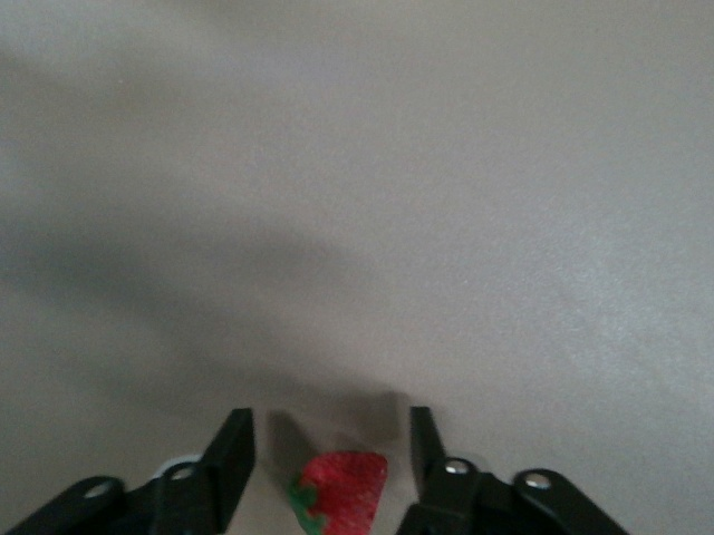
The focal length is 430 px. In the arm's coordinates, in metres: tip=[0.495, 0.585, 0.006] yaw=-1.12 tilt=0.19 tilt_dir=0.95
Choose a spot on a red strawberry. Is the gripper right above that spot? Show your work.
Red strawberry: at (336, 493)
Where the gripper would land: (332, 423)
Gap right in the image ≈ 0.004 m
Gap up in the image ≈ -0.020 m
Image right, in the arm's axes = (cos(yaw), sin(yaw)) = (cos(-1.12), sin(-1.12)) = (0.436, -0.900)
Image up, in the arm's axes = (-sin(yaw), cos(yaw)) = (0.900, 0.436)
Move = gap right × image right + gap up × image up = 0.004 × (0.436, -0.900) + (-0.020) × (0.900, 0.436) = (-0.016, -0.012) m
Goal = tip + move = (0.495, 0.585) + (-0.016, -0.012) = (0.479, 0.573) m
Length of the move = √((-0.016)² + (-0.012)²) = 0.02000 m
Lined up (within 0.02 m)? 0.02000 ≥ 0.02, so no
